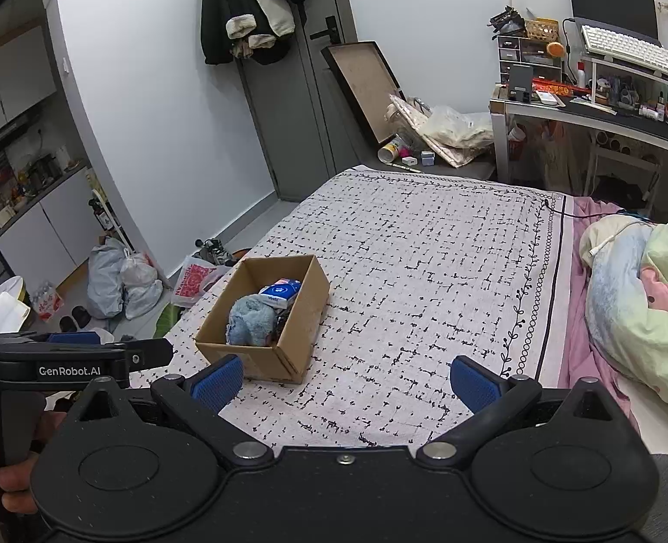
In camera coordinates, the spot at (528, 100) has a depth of 61.8 cm.
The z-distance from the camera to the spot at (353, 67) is 101.0 cm.
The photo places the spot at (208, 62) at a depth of 129.2 cm.
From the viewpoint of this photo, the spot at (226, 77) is 150.0 cm away.
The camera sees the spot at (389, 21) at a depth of 101.2 cm.
